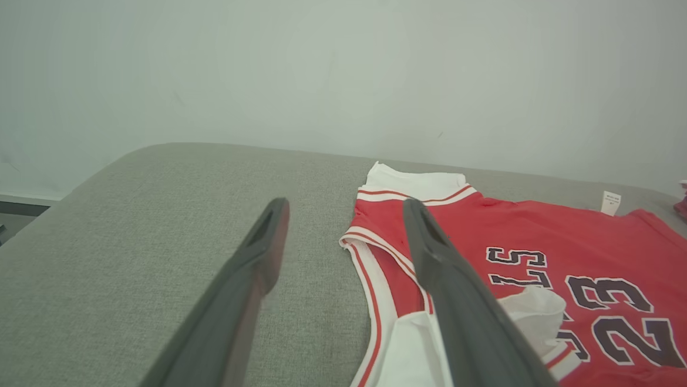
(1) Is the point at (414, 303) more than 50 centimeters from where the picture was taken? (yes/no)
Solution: no
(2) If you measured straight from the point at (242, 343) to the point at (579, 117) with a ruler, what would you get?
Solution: 85.4 centimeters
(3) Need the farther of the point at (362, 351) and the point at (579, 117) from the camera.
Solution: the point at (579, 117)
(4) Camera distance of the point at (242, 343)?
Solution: 6.6 centimeters
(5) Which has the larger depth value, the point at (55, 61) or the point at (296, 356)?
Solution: the point at (55, 61)
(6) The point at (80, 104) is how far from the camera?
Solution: 59.6 centimeters
